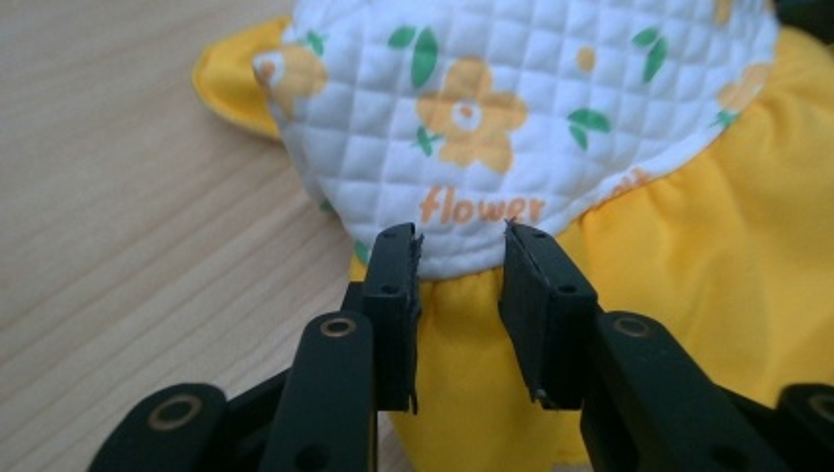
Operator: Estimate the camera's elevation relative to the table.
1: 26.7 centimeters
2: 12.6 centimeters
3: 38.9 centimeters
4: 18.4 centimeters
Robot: 2
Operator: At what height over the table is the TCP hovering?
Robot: 2.0 centimeters
